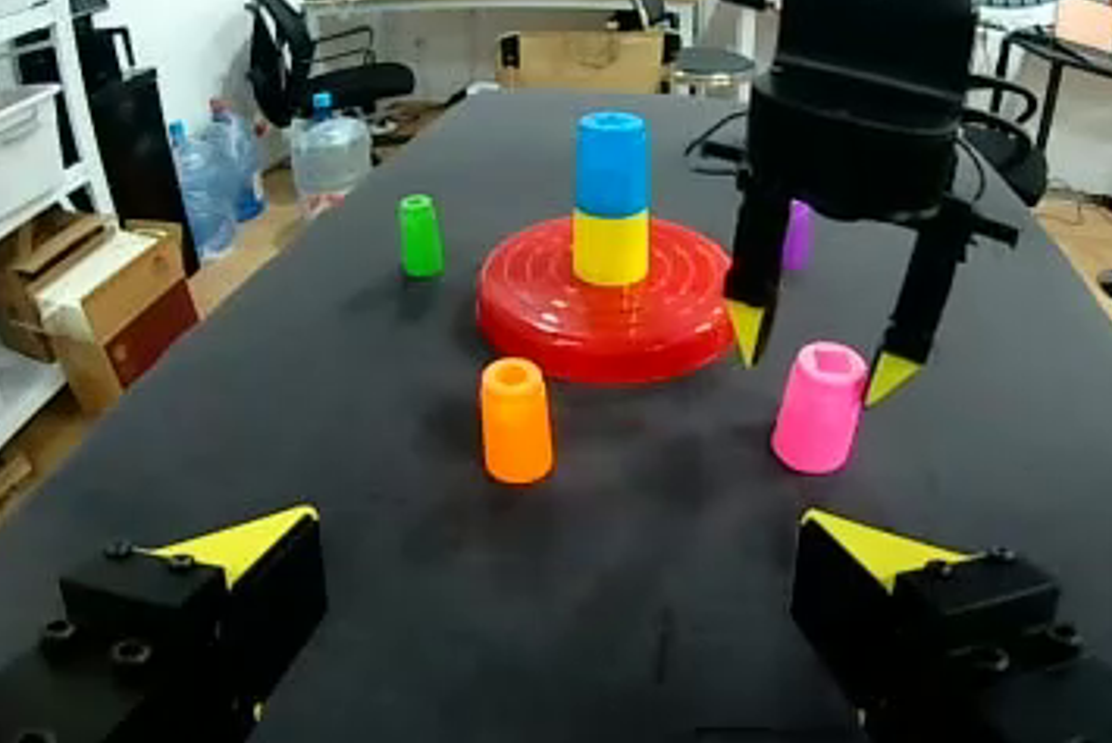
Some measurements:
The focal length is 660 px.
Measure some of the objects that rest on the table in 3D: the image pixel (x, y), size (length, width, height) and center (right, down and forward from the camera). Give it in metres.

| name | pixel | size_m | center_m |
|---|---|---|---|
| orange cup | [518, 446] | [0.030, 0.027, 0.053] | [-0.017, 0.027, 0.306] |

